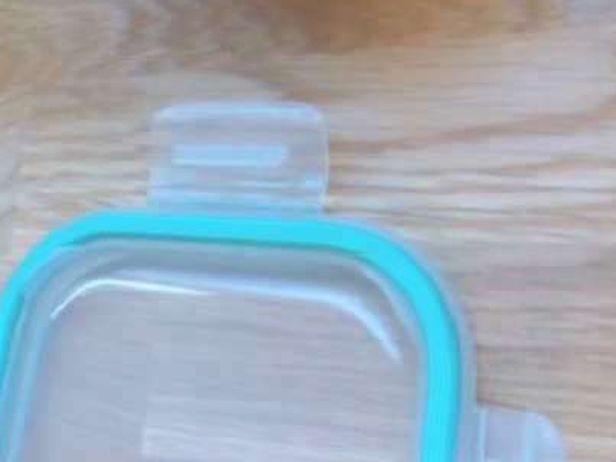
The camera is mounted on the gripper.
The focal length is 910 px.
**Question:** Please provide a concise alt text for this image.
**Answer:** A clear plastic lid with a turquoise seal and side tabs rests on a wood-grain surface.

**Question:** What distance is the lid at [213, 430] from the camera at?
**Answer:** 21.9 cm

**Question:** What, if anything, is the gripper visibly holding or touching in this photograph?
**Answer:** Nothing visible

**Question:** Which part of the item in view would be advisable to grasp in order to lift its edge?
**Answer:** One of the protruding tabs

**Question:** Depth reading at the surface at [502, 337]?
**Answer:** 20.1 cm

